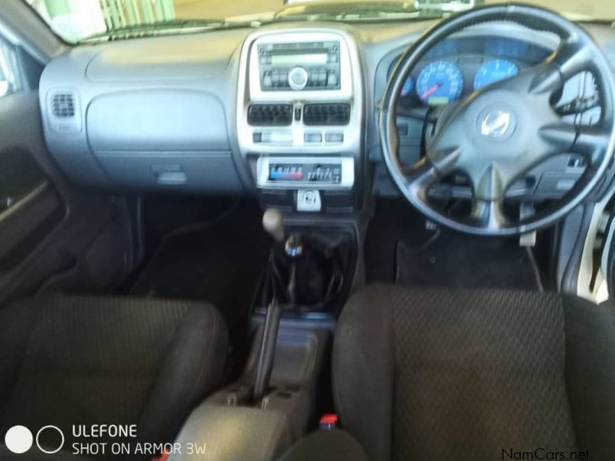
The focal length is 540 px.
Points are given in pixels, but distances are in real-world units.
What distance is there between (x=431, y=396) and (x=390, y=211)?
947mm

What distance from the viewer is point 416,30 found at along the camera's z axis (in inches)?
48.6

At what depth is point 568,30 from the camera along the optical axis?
3.23 ft

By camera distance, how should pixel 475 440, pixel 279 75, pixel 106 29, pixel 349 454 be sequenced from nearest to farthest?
pixel 349 454, pixel 475 440, pixel 279 75, pixel 106 29

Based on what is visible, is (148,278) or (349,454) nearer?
(349,454)

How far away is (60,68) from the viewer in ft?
4.85

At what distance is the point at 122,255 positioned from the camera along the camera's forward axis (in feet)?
6.24

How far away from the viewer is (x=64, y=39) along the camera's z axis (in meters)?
1.57

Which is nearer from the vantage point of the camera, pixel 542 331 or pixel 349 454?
pixel 349 454

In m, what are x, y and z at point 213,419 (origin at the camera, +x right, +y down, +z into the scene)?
(-0.15, 0.31, 0.88)

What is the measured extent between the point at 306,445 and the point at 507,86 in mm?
757

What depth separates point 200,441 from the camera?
83cm

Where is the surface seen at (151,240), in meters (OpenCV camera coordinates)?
(-0.58, 0.04, 2.01)

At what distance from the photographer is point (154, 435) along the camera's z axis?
992mm

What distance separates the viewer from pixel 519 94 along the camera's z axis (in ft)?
3.41

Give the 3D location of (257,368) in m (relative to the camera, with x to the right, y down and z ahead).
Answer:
(-0.10, 0.27, 1.07)

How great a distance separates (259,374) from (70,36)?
1185mm

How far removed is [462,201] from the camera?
1.59 meters

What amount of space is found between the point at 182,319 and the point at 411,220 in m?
0.99

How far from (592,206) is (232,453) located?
1160 millimetres

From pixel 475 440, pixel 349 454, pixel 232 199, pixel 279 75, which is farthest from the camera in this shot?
pixel 232 199

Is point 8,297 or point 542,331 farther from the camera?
point 8,297

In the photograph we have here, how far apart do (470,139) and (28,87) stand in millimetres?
1198
